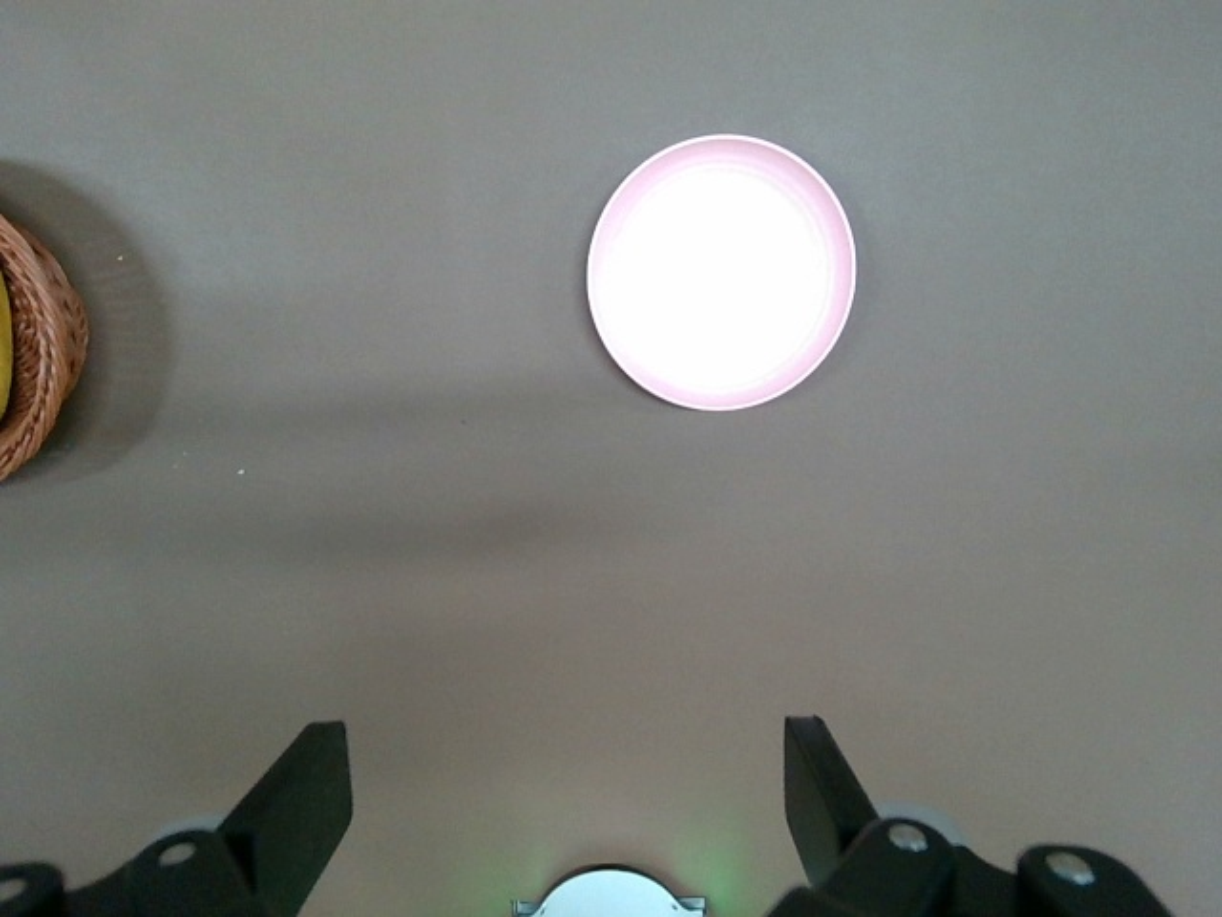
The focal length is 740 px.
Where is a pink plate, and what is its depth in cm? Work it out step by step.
Pixel: (722, 258)
Edge pixels: (720, 136), (720, 409)
Span in the image = 409 - 136 = 273 px
Real span ≈ 19.6 cm
Distance from the camera = focal length × real span / span in the image = 740 × 19.6 / 273 = 53.1 cm
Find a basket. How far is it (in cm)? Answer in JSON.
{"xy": [48, 310], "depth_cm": 50.5}
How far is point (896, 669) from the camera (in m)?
0.635
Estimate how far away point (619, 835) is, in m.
0.680
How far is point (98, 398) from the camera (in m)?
0.590
